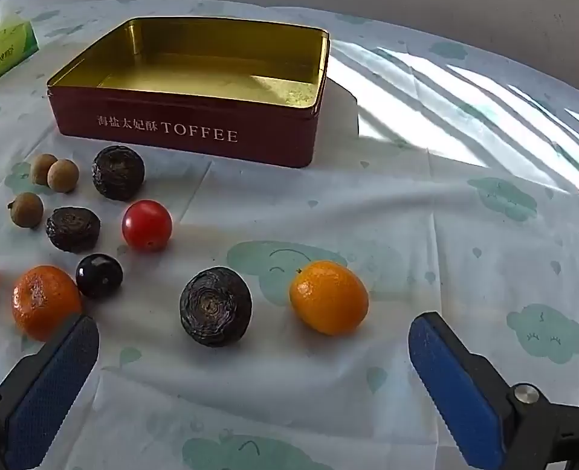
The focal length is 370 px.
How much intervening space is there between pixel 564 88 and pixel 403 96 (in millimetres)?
381

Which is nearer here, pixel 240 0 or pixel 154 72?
pixel 154 72

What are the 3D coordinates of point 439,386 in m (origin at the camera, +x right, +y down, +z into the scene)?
(0.042, 0.042, 0.091)

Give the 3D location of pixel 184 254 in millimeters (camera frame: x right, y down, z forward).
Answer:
(-64, 12, 219)

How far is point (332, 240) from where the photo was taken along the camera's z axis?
237 mm

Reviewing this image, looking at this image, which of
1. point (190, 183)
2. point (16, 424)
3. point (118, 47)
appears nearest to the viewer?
point (16, 424)

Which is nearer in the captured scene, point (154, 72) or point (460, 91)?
point (154, 72)

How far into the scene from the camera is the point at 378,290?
0.706ft

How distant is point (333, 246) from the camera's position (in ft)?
0.77

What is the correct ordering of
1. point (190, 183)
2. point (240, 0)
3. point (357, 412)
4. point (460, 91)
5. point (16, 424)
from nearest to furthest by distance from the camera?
point (16, 424) < point (357, 412) < point (190, 183) < point (460, 91) < point (240, 0)

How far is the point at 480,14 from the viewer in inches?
21.67

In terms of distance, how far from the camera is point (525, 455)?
51 mm

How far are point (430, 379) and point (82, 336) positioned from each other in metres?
0.10

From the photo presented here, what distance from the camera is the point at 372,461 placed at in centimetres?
15.3

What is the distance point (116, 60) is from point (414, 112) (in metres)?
0.33

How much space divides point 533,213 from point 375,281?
17.2 centimetres

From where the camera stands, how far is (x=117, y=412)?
155 mm

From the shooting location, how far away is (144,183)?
0.833 feet

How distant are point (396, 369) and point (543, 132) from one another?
369 mm

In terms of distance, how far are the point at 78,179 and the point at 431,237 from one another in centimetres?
26.3

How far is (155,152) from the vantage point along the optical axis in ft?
0.91

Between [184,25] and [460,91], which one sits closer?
[184,25]

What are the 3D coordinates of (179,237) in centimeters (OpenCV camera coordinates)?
(-6.9, 0.2, 22.7)
